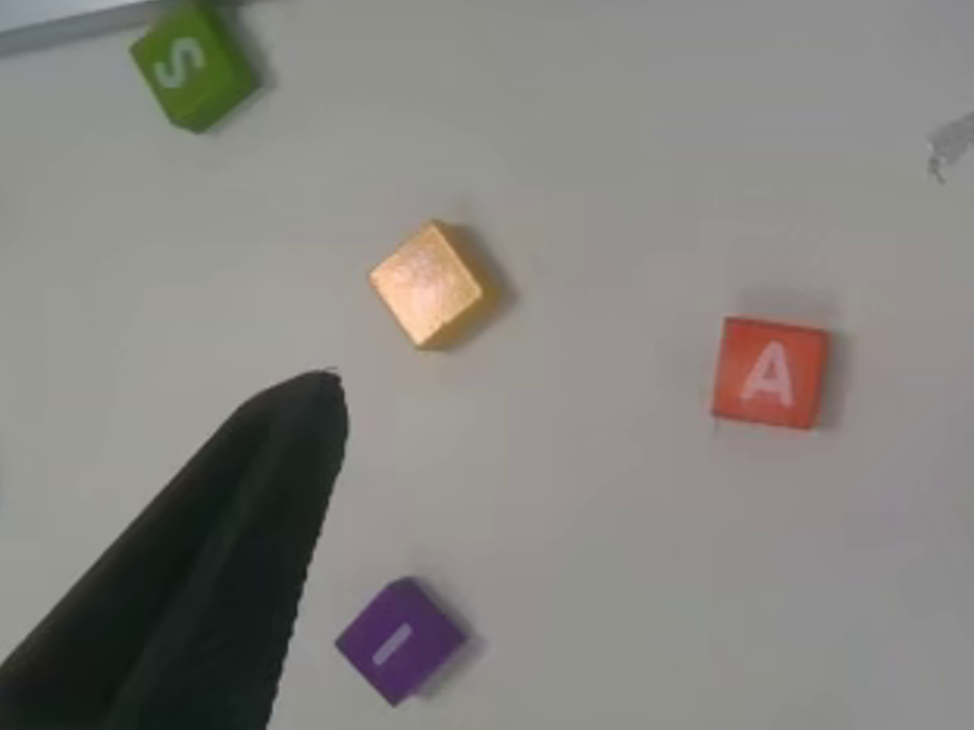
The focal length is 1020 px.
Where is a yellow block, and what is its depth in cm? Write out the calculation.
Pixel: (427, 280)
Opposite edges: (403, 246), (463, 326)
Apparent size = sqrt((463 - 403)^2 + (326 - 246)^2) = 100 px
Actual size: about 3.2 cm
Depth = focal length * actual size / apparent size = 1020 * 3.2 / 100 = 32.6 cm
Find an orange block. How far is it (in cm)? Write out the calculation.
Pixel: (765, 368)
Opposite edges: (717, 365), (822, 380)
Apparent size = sqrt((822 - 717)^2 + (380 - 365)^2) = 106 px
Actual size: about 3.1 cm
Depth = focal length * actual size / apparent size = 1020 * 3.1 / 106 = 29.8 cm
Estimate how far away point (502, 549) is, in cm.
33.6
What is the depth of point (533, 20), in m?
0.323
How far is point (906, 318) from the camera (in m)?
0.306
